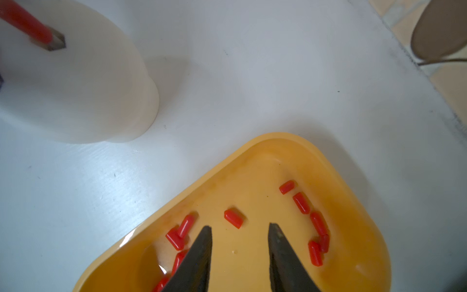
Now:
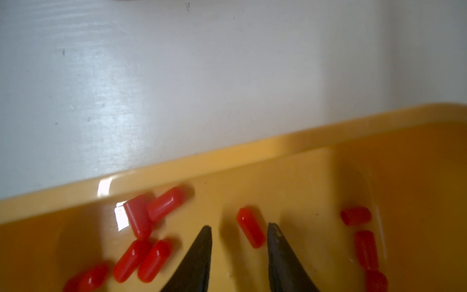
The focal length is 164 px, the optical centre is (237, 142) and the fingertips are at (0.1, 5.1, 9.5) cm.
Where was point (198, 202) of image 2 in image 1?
[202, 218]
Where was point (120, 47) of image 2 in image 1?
[139, 159]
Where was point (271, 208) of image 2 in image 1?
[241, 203]
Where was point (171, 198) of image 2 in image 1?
[186, 221]
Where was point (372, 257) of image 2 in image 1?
[307, 205]
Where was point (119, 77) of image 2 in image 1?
[144, 174]
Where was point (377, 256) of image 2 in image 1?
[311, 204]
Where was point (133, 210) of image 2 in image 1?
[171, 236]
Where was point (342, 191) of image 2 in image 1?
[275, 177]
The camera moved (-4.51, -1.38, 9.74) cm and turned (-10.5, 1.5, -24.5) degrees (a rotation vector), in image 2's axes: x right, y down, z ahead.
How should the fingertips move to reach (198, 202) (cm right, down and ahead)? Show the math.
Match in image 1: (202, 218)
Lens distortion: small, but non-square pixels can throw off triangulation
Depth ≈ 11.1 cm
Right of the camera ≈ -2.6 cm
Down from the camera ≈ 3.8 cm
Offset = (right, down, depth) - fingertips = (-2.6, 3.8, 11.1) - (0.1, 5.1, 9.5) = (-2.7, -1.3, 1.6) cm
If I closed now, would that point be between the fingertips? no
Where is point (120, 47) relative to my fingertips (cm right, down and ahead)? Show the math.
Match in image 1: (139, 159)
Lens distortion: small, but non-square pixels can throw off triangulation
Depth ≈ 10.4 cm
Right of the camera ≈ -7.5 cm
Down from the camera ≈ -5.7 cm
Offset = (right, down, depth) - fingertips = (-7.5, -5.7, 10.4) - (0.1, 5.1, 9.5) = (-7.6, -10.8, 0.9) cm
If I closed now, would that point be between the fingertips? no
